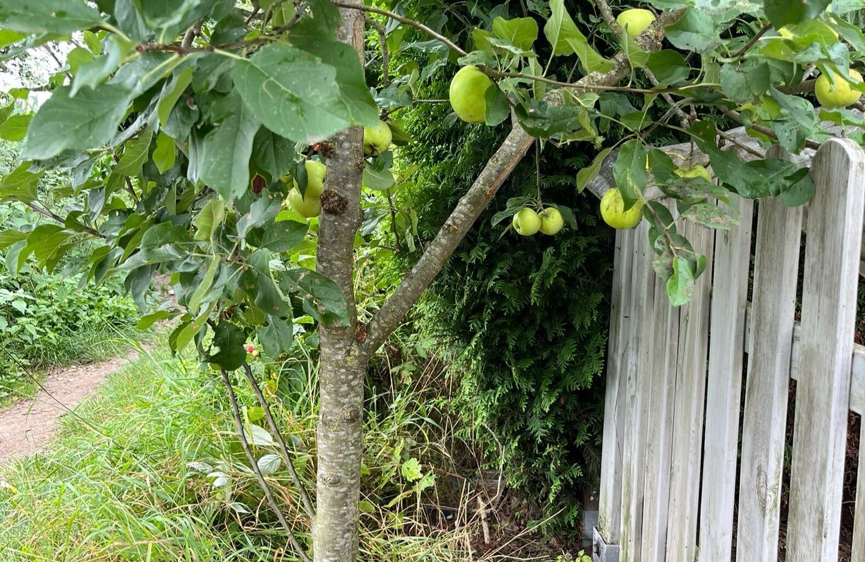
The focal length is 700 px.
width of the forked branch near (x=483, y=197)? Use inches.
about 1.4 in
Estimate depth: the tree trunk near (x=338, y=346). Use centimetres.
about 114.7 cm
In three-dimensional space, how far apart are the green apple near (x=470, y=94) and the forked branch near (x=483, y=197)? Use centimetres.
about 28.1 cm
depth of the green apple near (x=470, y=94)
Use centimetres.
about 90.3 cm
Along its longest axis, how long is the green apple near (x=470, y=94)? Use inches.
about 2.9 in
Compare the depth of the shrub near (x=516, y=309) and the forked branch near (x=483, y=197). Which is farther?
the shrub
